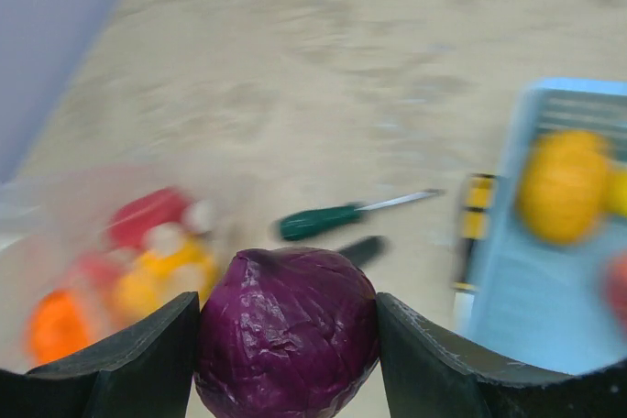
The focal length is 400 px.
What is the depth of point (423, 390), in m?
0.092
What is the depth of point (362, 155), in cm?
41.4
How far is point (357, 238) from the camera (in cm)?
38.3
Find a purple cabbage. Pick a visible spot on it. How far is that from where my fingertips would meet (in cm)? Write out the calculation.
Where the fingertips would meet: at (288, 301), depth ≈ 14.6 cm
Purple cabbage: at (289, 342), depth ≈ 11.3 cm
Forward = object depth - fingertip depth = 11.3 - 14.6 = -3.3 cm
Right of the fingertips ≈ 0.1 cm
Down from the fingertips ≈ 0.3 cm
Total distance = √(forward² + right² + down²) = √((-3.3)² + 0.1² + 0.3²) = 3.3 cm
